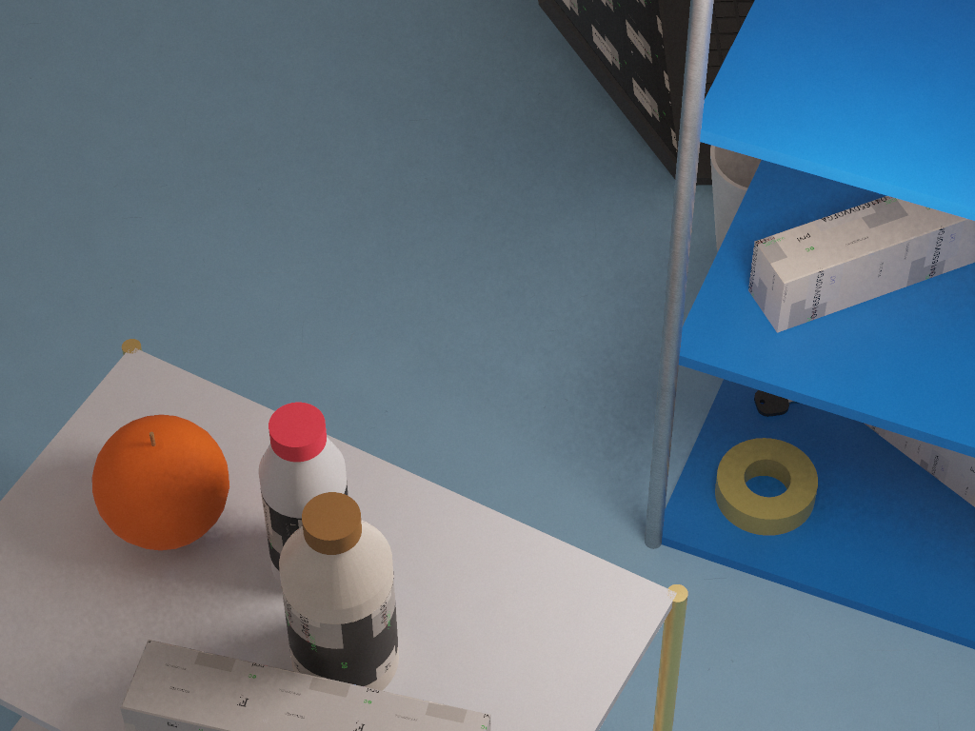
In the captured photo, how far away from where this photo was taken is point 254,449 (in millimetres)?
1359

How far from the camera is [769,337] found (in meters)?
1.412

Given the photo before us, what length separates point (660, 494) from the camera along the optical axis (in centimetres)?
151.1

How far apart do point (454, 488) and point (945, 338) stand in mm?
370

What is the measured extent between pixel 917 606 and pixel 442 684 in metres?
0.406

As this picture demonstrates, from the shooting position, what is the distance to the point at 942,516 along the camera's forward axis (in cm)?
156.5

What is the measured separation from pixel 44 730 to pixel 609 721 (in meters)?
0.362

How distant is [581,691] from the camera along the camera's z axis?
125.4 cm

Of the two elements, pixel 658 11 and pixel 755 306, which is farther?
pixel 658 11

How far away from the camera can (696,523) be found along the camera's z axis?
156.2 centimetres

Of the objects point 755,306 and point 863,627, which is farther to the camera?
point 863,627

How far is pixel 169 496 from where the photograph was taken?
126.3cm

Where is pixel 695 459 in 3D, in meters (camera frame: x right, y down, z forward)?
(0.145, 0.065, 1.596)

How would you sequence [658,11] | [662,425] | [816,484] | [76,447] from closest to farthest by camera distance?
[76,447]
[662,425]
[816,484]
[658,11]

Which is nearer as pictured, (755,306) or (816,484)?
(755,306)

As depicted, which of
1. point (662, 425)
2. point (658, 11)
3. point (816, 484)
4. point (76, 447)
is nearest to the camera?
point (76, 447)

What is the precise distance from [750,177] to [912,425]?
39.5cm

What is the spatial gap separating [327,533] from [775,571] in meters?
0.473

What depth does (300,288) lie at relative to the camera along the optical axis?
1709 millimetres

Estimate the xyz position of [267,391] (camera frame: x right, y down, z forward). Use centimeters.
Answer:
(-15.8, 1.9, 164.7)

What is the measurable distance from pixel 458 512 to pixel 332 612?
0.170 meters

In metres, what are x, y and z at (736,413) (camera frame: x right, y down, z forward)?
(0.176, 0.034, 1.621)

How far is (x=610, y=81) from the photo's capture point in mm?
1680
